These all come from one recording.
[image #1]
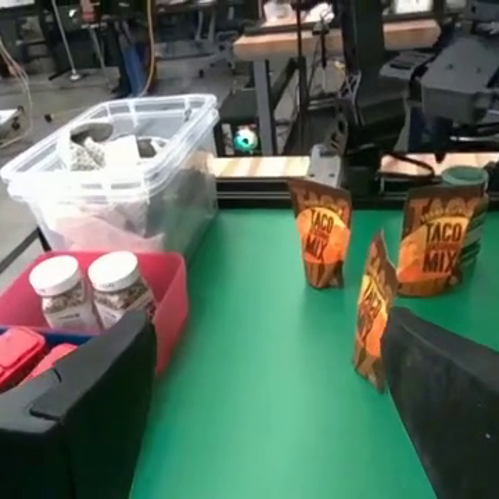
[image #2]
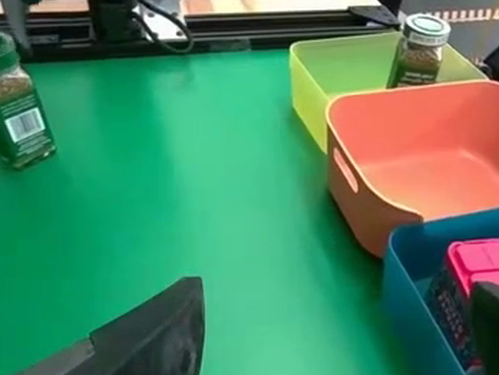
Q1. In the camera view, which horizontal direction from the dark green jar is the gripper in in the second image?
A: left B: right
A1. B

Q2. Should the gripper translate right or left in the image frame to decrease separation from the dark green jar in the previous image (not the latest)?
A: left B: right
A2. B

